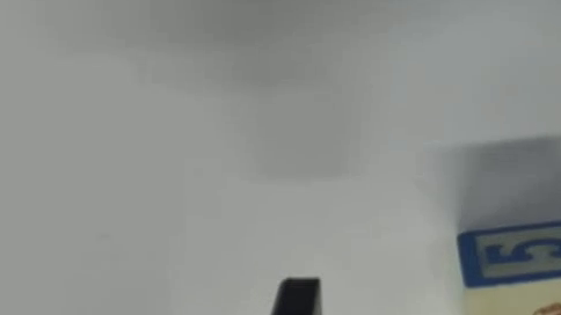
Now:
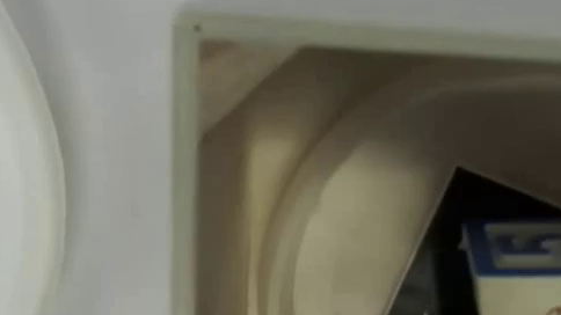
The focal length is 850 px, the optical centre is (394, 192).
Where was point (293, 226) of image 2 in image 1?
out of view
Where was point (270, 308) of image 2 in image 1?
out of view
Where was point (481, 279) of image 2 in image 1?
on the gripper
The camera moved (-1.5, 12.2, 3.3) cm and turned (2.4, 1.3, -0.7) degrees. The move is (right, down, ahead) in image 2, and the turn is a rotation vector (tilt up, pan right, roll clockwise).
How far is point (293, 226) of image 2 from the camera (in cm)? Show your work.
In image 1: out of view, so can't triangulate
Depth ≈ 18.7 cm
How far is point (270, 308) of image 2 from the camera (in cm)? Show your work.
In image 1: out of view, so can't triangulate
Depth ≈ 19.2 cm
